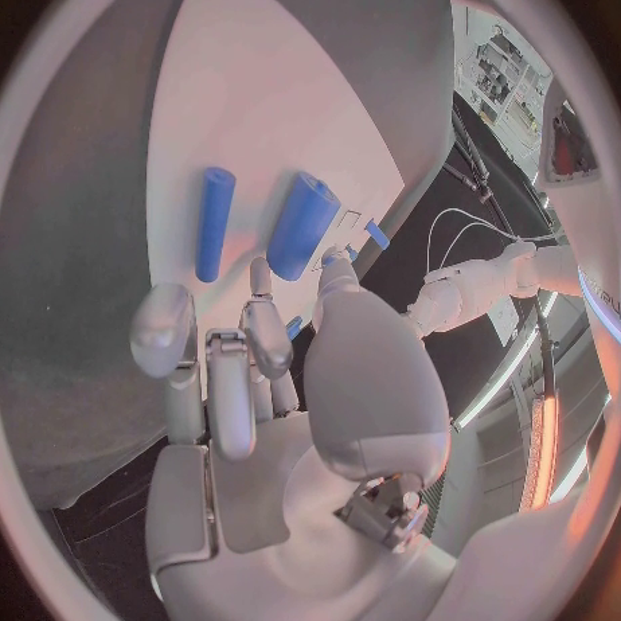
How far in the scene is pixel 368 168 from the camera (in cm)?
16.1

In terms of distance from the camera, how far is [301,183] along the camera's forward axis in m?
0.099

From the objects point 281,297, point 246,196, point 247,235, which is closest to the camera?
point 246,196

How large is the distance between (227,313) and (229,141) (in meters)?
0.124

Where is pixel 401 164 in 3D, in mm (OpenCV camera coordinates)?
(134, -169, 213)

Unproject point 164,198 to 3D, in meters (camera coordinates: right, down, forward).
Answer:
(-0.061, -0.038, 0.056)

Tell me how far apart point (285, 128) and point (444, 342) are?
1.151 metres

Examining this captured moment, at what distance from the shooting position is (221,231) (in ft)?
0.251

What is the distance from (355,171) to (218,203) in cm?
13.5

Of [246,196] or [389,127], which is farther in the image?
[389,127]

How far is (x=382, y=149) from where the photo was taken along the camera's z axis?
0.153 meters

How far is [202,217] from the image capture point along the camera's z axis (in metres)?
0.069

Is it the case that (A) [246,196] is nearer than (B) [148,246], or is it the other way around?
(B) [148,246]

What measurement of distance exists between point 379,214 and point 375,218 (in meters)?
0.012

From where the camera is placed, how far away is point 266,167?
0.086 m

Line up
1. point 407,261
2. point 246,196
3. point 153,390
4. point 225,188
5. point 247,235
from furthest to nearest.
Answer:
point 407,261, point 153,390, point 247,235, point 246,196, point 225,188

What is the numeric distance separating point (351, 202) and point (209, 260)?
163 millimetres

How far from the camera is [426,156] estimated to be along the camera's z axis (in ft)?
0.908

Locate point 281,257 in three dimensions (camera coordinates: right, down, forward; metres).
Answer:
(-0.020, -0.030, 0.125)

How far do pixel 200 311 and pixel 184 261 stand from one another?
0.047 m

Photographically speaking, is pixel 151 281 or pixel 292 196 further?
pixel 292 196

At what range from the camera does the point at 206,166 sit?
0.061m

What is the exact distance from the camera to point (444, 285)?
322 millimetres
